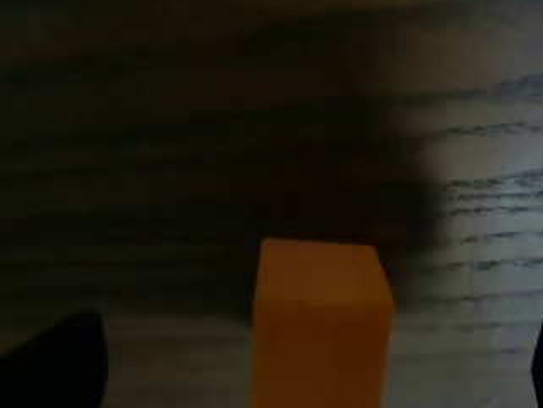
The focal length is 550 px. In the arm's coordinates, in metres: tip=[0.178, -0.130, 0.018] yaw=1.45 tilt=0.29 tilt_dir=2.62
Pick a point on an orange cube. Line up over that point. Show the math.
Orange cube: pixel (322, 347)
Where the gripper would land: (313, 346)
Error right in the picture ~ 0.001 m
Error up in the picture ~ 0.000 m
Picture right, in the arm's axes = (cos(yaw), sin(yaw)) = (cos(1.45), sin(1.45)) = (0.121, 0.993)
Picture up, in the arm's axes = (-sin(yaw), cos(yaw)) = (-0.993, 0.121)
Move = error right * picture right + error up * picture up = 0.001 * (0.121, 0.993) + 0.000 * (-0.993, 0.121) = (0.000, 0.001) m
Target = tip + move = (0.178, -0.130) + (0.000, 0.001) = (0.178, -0.129) m
Distance to move = sqrt(0.000**2 + 0.001**2) = 0.001 m
Lined up already (within 0.02 m)? 0.001 < 0.02, so yes
